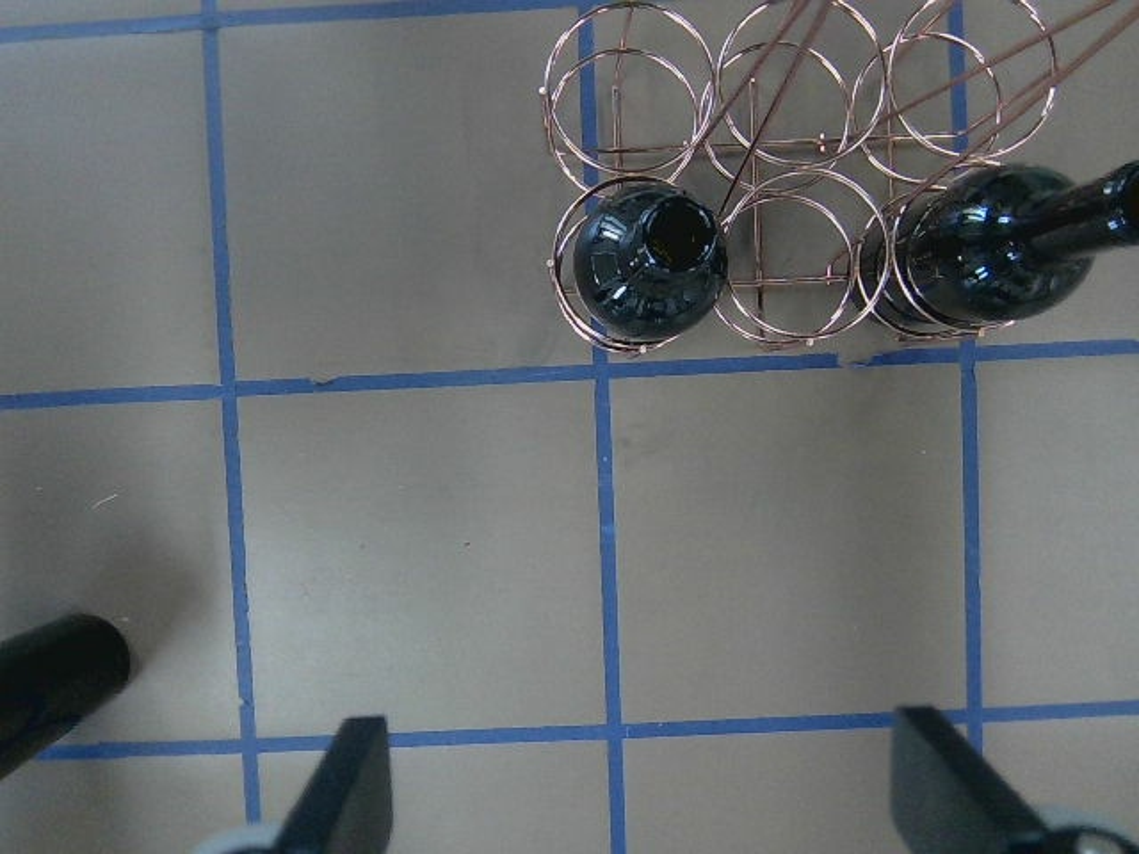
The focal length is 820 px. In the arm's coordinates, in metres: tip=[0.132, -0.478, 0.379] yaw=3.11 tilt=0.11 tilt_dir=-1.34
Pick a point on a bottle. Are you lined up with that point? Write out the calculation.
Bottle: at (650, 249)
Spot straight below the gripper: (610, 521)
Offset right in the image ≈ 0.011 m
Offset up in the image ≈ 0.119 m
Image right, in the arm's axes = (cos(yaw), sin(yaw)) = (cos(3.11), sin(3.11)) = (-1.000, 0.032)
Image up, in the arm's axes = (-sin(yaw), cos(yaw)) = (-0.032, -1.000)
Move = offset right × image right + offset up × image up = 0.011 × (-1.000, 0.032) + 0.119 × (-0.032, -1.000) = (-0.015, -0.119) m
New position = tip + move = (0.132, -0.478) + (-0.015, -0.119) = (0.117, -0.597) m
Length of the move = √((-0.015)² + (-0.119)²) = 0.120 m
Lined up (within 0.02 m)? 0.120 ≥ 0.02, so no
